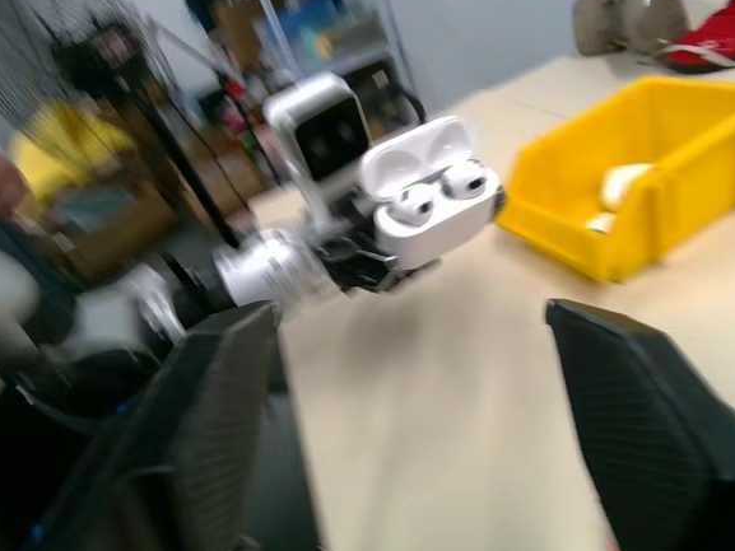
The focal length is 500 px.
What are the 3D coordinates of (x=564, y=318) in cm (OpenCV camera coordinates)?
(3.9, 0.8, 9.6)

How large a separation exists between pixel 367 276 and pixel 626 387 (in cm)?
22.4

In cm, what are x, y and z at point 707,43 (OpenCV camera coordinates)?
(40.8, -27.8, 57.5)

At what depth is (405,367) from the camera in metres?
0.371

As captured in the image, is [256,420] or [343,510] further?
[343,510]

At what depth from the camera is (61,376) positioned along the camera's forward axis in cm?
31.0

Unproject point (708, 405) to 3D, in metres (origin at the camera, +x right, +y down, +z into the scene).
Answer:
(0.044, 0.017, 0.062)

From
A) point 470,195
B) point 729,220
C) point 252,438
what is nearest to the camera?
point 252,438

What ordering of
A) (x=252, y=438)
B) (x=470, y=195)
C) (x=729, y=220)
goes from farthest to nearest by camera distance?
(x=729, y=220), (x=470, y=195), (x=252, y=438)

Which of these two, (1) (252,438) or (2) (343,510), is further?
(2) (343,510)

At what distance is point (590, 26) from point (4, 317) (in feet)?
2.688

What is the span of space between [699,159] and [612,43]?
0.538m

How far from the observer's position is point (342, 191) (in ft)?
0.922

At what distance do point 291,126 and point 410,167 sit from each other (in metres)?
0.069

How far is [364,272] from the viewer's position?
11.38 inches

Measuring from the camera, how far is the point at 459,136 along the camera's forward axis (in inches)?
11.22

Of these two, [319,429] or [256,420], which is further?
[319,429]

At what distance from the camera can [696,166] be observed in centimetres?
31.4

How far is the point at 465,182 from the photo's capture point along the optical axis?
0.262 meters

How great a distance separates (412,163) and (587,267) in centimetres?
15.1

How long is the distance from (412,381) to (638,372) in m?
0.296

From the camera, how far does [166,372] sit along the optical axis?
0.072 m

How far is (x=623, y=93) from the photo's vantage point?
1.349ft
